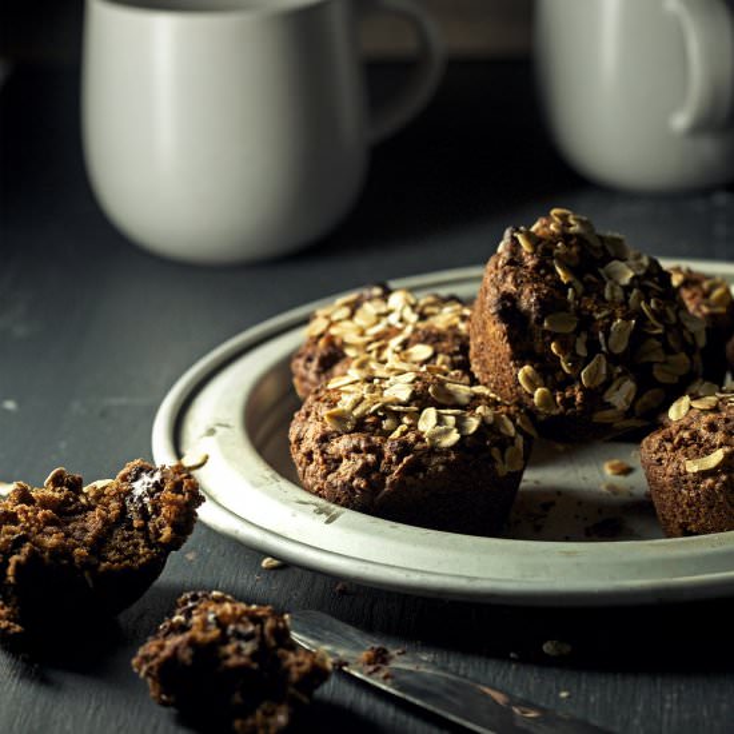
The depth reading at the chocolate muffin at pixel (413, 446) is 58.8 cm.
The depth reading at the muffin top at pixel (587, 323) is 61.5 cm.
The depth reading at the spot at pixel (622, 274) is 62.6 cm.
